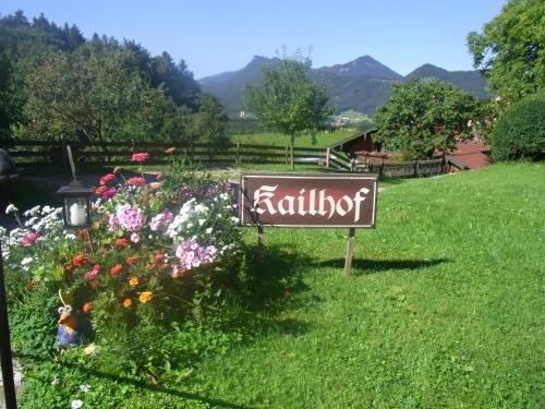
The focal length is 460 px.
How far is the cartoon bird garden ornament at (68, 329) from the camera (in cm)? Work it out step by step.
Endpoints: (64, 304), (73, 347)
Physical span ≈ 33.4 cm
Span in pixels = sqrt((73 - 64)^2 + (347 - 304)^2) = 44 px
Distance = focal length * physical span / span in pixels = 460 * 33.4 / 44 = 349.2 cm
